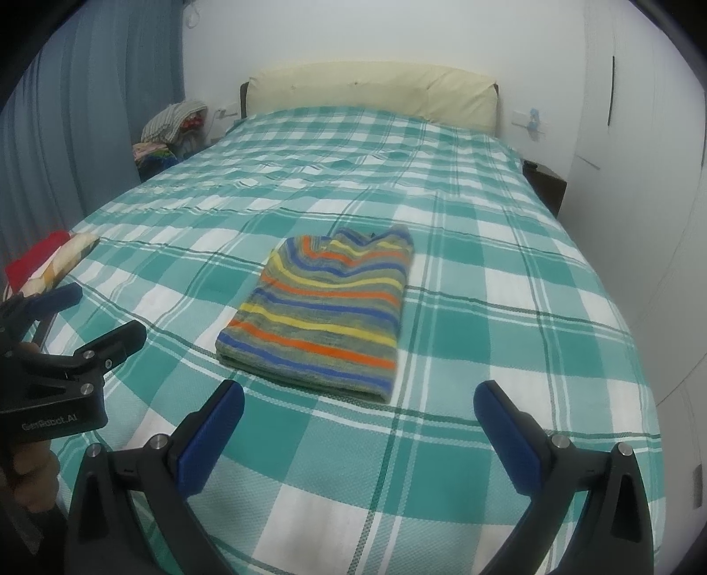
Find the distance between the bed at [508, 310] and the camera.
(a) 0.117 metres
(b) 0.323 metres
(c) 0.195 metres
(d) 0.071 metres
(b) 0.323 metres
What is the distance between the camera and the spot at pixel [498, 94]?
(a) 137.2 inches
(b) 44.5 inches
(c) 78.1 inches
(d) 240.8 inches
(b) 44.5 inches
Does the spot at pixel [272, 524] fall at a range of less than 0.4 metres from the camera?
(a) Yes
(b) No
(a) Yes
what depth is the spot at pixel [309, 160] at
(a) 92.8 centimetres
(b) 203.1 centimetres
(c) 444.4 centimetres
(a) 92.8 centimetres
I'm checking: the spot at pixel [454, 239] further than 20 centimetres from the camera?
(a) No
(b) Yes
(b) Yes
